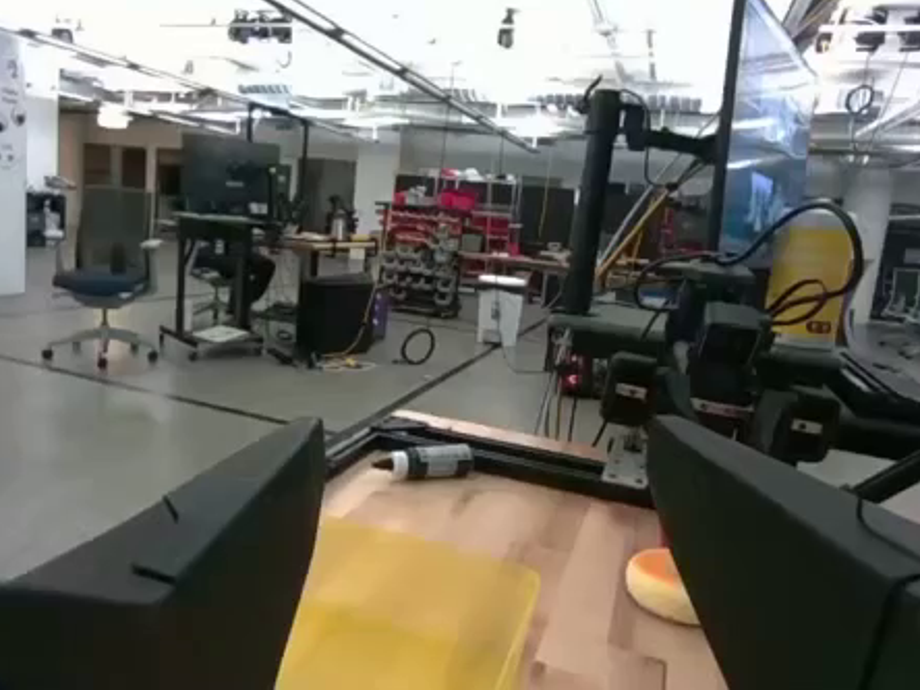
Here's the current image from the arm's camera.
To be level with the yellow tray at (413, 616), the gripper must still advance 289mm.
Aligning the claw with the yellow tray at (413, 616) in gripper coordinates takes 24mm left and 311mm down.
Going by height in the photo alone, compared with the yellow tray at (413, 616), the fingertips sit higher.
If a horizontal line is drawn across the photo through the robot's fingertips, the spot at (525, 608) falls below it.
